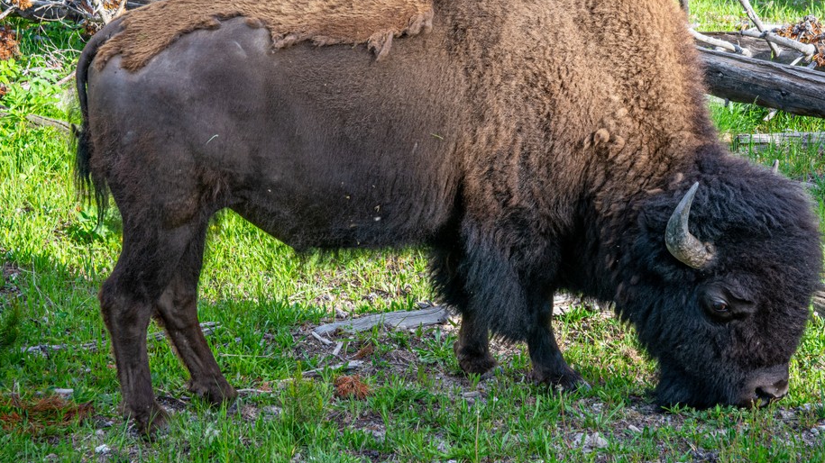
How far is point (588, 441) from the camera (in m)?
7.834
